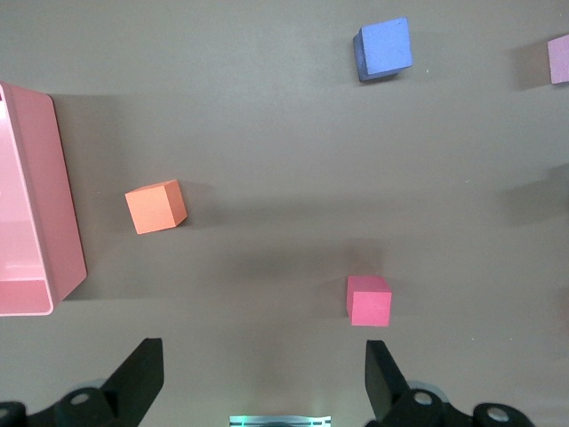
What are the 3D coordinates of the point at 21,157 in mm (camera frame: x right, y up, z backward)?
(-344, 77, -442)

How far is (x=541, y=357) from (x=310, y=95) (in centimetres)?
61.7

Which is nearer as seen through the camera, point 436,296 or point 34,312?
point 34,312

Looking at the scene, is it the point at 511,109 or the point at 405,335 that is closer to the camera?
the point at 511,109

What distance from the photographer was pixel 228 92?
514 millimetres

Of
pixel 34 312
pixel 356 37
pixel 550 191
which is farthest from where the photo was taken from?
pixel 550 191

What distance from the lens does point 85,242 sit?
0.58 m

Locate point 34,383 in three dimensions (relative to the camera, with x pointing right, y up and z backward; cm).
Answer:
(-48.6, -32.0, -65.7)

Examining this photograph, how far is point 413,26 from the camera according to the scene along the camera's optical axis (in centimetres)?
48.5

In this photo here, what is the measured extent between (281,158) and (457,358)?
0.48 m

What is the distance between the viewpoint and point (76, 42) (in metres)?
0.50

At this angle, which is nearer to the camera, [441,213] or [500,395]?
[441,213]

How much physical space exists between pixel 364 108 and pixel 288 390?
518 mm

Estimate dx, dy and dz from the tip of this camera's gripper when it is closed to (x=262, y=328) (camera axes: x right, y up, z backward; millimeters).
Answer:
(-34, -136, -450)

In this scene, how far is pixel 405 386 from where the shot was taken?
11.4 centimetres

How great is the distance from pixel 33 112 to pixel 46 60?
0.311 ft

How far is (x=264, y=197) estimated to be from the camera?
554 millimetres

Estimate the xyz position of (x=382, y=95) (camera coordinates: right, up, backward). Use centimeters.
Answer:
(14.2, 18.1, -51.0)

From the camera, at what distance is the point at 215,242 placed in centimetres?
57.5

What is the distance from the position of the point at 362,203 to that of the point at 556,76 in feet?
1.07

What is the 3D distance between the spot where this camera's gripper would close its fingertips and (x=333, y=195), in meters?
0.41

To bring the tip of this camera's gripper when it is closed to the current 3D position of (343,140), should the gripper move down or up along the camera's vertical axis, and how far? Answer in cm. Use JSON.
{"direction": "up", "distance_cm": 18.0}

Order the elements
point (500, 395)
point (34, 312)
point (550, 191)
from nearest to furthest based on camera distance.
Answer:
point (34, 312) < point (550, 191) < point (500, 395)

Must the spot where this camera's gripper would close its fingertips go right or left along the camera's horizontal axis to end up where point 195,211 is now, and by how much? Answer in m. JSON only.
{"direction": "left", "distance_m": 0.140}

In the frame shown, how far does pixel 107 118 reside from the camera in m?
0.53

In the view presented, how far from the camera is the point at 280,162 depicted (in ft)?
1.77

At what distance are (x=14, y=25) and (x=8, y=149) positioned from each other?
181 mm
